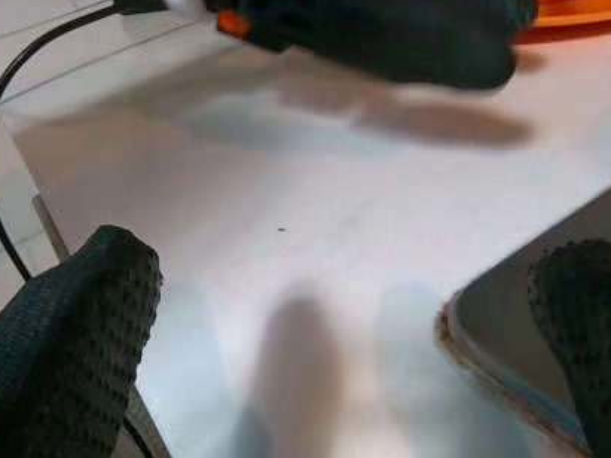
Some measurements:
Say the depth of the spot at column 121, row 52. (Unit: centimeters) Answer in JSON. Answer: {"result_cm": 44.5}
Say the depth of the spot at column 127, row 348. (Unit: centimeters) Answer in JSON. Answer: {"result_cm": 8.5}
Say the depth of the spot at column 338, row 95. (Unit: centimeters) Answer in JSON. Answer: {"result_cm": 27.6}
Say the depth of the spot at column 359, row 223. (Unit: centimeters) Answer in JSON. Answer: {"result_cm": 19.3}
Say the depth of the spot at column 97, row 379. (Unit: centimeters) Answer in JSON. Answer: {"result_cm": 7.4}
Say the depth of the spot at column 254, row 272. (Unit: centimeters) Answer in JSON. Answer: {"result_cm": 18.8}
